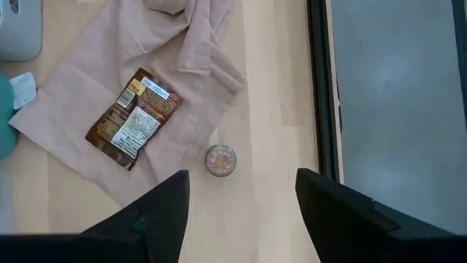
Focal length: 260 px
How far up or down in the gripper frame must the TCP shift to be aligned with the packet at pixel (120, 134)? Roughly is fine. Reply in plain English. The TCP, moving up or down in the gripper's own frame to center on the packet at pixel (120, 134), needs to go 0.06 meters down.
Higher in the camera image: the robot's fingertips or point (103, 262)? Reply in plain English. In the camera image, the robot's fingertips appear higher than point (103, 262).
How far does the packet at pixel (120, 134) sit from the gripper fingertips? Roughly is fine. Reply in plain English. The straight-line distance between the gripper tips and the packet at pixel (120, 134) is 0.27 meters.
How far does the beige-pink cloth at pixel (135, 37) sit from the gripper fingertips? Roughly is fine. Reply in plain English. The straight-line distance between the gripper tips and the beige-pink cloth at pixel (135, 37) is 0.31 meters.
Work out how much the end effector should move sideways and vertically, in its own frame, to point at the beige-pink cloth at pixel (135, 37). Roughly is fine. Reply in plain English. The alignment correction needed for the beige-pink cloth at pixel (135, 37) in the end effector's frame is 0.12 meters to the left and 0.06 meters up.
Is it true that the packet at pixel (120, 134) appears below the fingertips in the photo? No.
